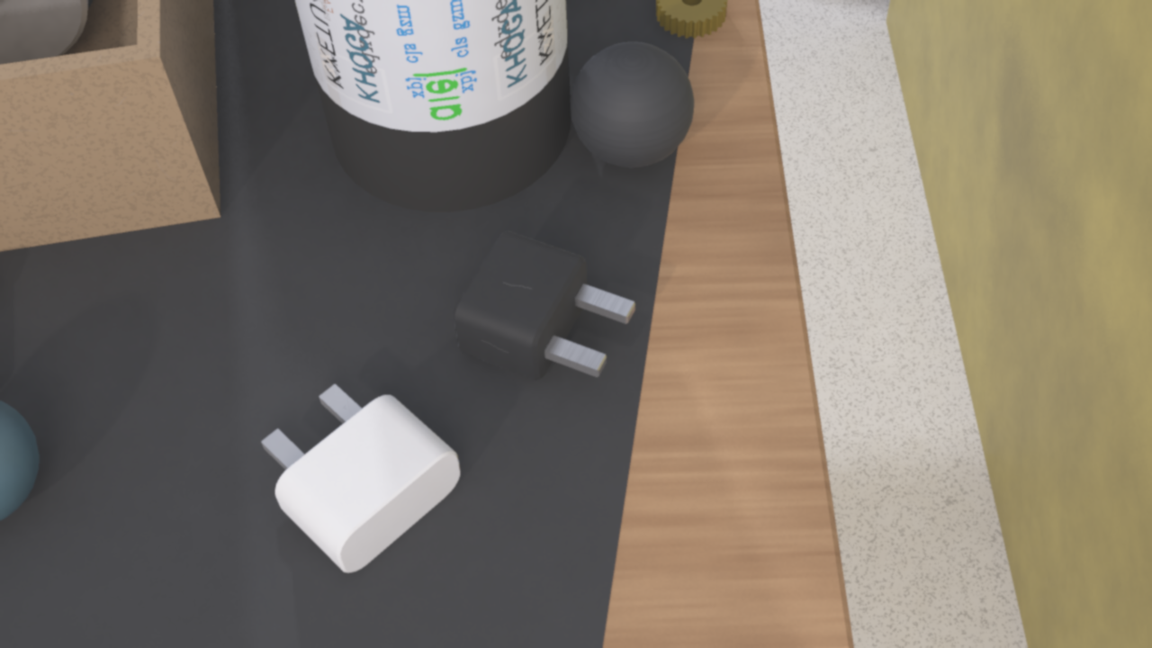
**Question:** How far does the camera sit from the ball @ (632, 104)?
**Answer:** The ball @ (632, 104) sits about 44.2 cm away.

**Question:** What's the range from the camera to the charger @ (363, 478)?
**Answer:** I'd estimate 37.9 cm.

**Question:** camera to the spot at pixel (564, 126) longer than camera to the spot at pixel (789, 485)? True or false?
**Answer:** True

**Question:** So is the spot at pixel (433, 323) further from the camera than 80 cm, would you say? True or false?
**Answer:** False

